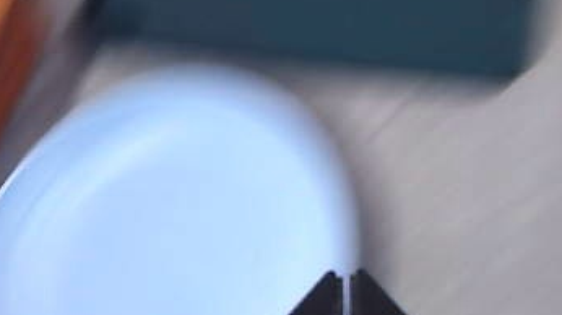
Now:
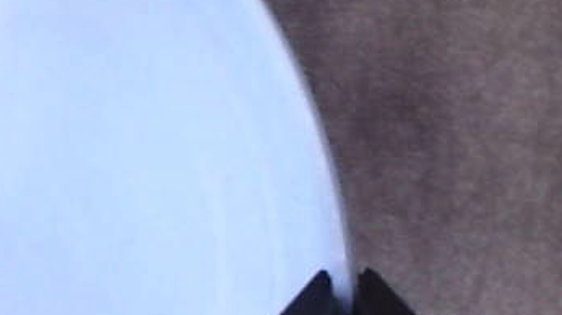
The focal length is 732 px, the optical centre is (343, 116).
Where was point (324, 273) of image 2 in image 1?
on the gripper
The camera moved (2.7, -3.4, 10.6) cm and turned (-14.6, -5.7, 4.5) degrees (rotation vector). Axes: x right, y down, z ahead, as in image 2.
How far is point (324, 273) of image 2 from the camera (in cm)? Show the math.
Match in image 1: it moves with the camera, so can't triangulate
Estimated depth ≈ 12.2 cm
